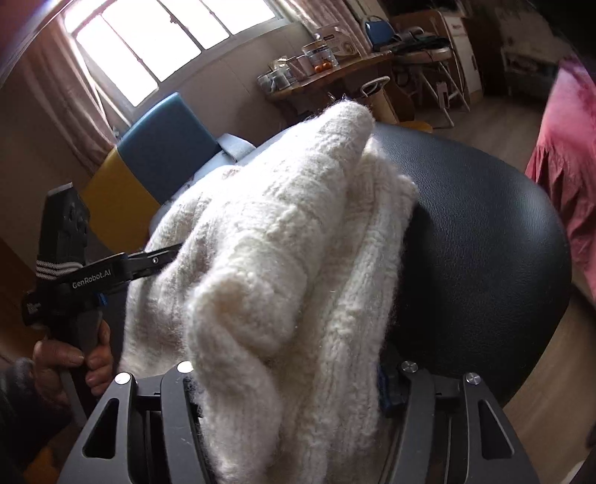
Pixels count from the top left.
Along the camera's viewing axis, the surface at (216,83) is 41.6 in out.
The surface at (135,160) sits 34.9 in from the camera.
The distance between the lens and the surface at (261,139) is 52.3 in.
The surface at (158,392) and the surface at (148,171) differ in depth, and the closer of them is the surface at (158,392).
